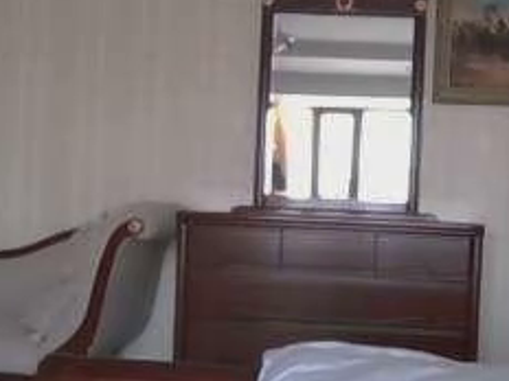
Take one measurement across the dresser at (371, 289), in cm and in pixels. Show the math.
True size ≈ 114.8 cm
Endpoints: (176, 289), (479, 289)
Size in pixels = 479 - 176 = 303 px
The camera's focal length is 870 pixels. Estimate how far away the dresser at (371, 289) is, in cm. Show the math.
Depth = focal length * true size / size in pixels = 870 * 114.8 / 303 = 329.6 cm
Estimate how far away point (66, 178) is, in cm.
379.3
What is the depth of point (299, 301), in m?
3.286
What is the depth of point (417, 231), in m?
3.277
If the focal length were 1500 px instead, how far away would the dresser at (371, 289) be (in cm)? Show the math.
Depth = focal length * true size / size in pixels = 1500 * 114.8 / 303 = 568.3 cm
